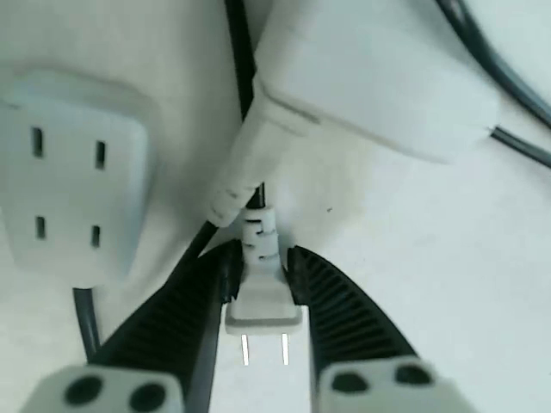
Is the small white plug seen at (259, 297) further back in the scene than the boxy outlet block seen at (73, 172)? Answer: Yes
Which object lies further away from the lens, point (230, 167) or point (377, 400)? Answer: Point (230, 167)
What distance separates point (305, 175) from the camera? Answer: 11.5 cm
